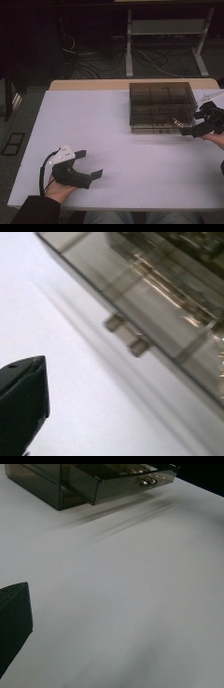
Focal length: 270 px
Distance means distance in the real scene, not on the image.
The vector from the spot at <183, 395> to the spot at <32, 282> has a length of 188 millimeters.
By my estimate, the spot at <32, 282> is 282 millimeters from the camera.
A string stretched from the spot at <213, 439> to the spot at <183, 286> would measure 120 millimeters.
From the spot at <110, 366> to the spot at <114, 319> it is 56 millimeters.
